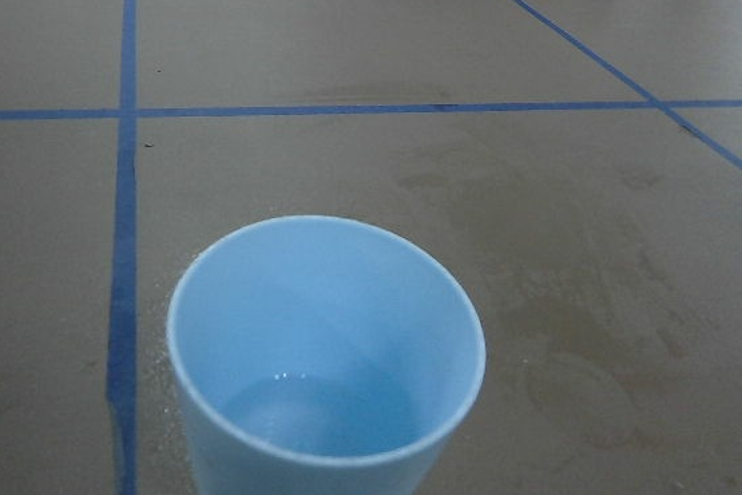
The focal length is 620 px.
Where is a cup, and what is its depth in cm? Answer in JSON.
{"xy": [328, 300], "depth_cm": 19.8}
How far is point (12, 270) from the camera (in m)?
0.265
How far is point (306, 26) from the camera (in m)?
0.529
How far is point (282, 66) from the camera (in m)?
0.461
